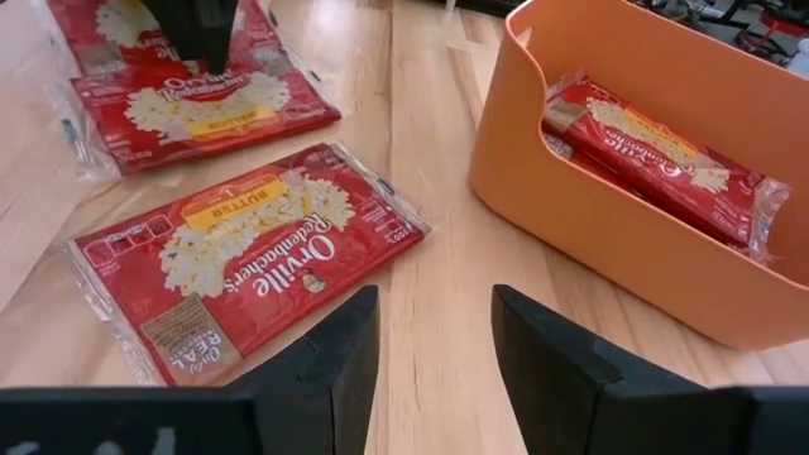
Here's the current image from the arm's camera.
what correction lines the end effector up with the basket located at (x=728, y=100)? horizontal and vertical
Report lengths in metres. Count right and down as positive. (+0.244, -0.039)
The basket: how far in front of the fingers, along the direction the hand points, in metres? 0.239
